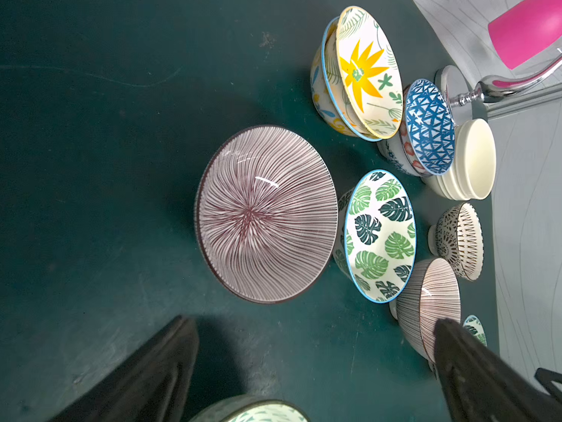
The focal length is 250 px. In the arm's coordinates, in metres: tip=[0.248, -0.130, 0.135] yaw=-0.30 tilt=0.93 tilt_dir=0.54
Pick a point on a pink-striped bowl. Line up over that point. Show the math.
Pink-striped bowl: at (264, 211)
Where the gripper would land: (234, 298)
Gap right in the image ~ 0.043 m
Gap up in the image ~ 0.052 m
Image right, in the arm's axes = (cos(yaw), sin(yaw)) = (cos(-0.30), sin(-0.30)) = (0.955, -0.296)
Image up, in the arm's axes = (-sin(yaw), cos(yaw)) = (0.296, 0.955)
Move = gap right * image right + gap up * image up = 0.043 * (0.955, -0.296) + 0.052 * (0.296, 0.955) = (0.056, 0.037) m
New position = tip + move = (0.248, -0.130) + (0.056, 0.037) = (0.304, -0.093) m
Length of the move = sqrt(0.056**2 + 0.037**2) = 0.067 m
Already lined up (within 0.02 m)? 0.067 >= 0.02, so no
